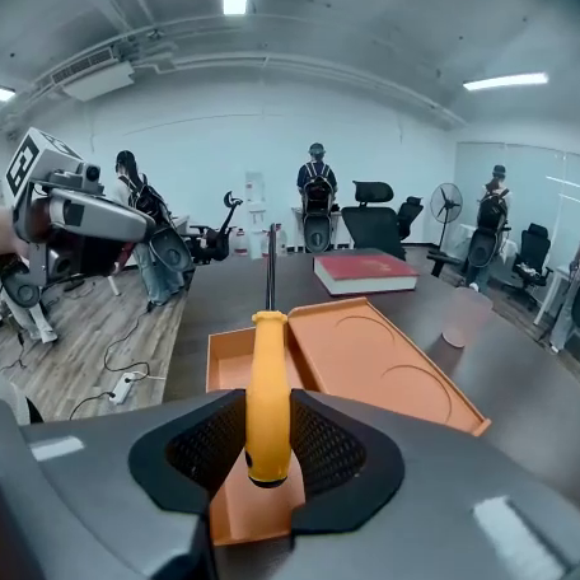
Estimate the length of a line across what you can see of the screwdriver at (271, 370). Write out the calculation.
True size ≈ 2.1 cm
Edge pixels: (251, 370), (286, 370)
Size in pixels = 286 − 251 = 35 px
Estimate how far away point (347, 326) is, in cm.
26.0
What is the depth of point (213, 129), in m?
2.095
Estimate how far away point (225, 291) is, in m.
0.503
